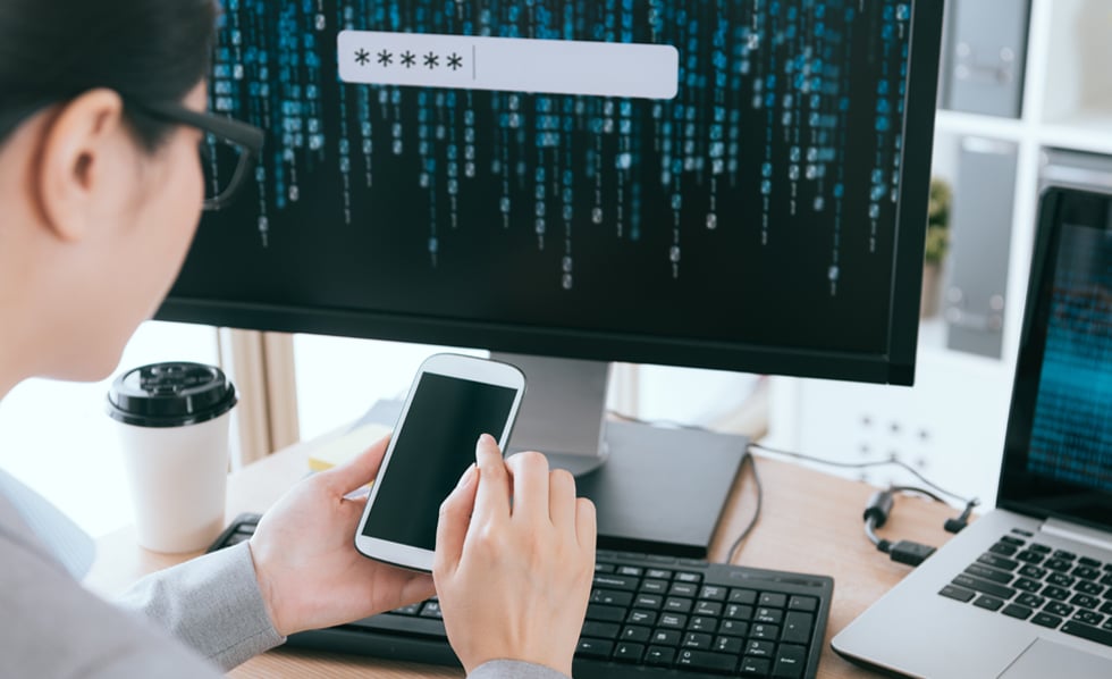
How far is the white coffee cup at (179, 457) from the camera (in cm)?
89.4
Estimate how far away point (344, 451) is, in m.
1.03
